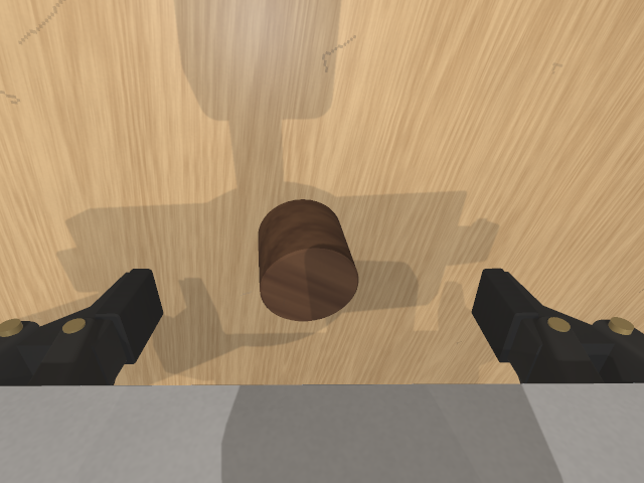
The cylinder near (304, 262): less than 10 inches from camera? Yes.
Is pixel (315, 123) less than 3 inches away from where the picture was taken? No.
How much more distant than pixel (82, 141) is pixel (387, 190)? 1.1 inches.
Please determine whether pixel (17, 39) is closer to the camera than pixel (384, 352). Yes.
How far is pixel (455, 165) from where the picture was taken? 5.1 inches.
What's the depth of pixel (358, 245) in this frame? 5.7 inches.
